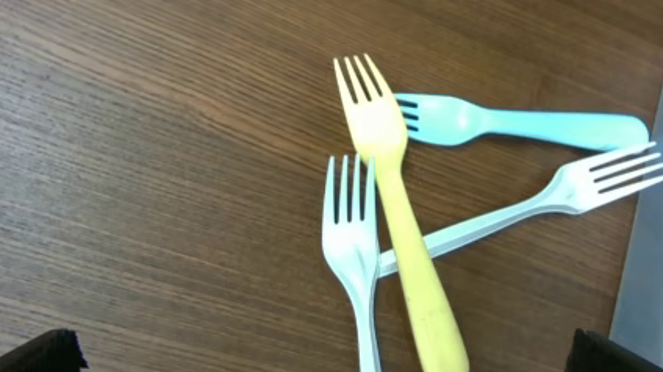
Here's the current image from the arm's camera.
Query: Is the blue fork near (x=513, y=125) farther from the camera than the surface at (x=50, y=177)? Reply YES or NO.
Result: YES
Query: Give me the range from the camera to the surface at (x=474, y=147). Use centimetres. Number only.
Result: 26.1
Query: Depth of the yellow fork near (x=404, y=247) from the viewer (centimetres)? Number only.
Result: 23.3
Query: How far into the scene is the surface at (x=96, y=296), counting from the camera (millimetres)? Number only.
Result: 209
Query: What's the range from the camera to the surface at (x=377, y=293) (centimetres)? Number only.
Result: 23.7
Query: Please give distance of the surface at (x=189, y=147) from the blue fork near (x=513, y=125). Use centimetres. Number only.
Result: 16.1
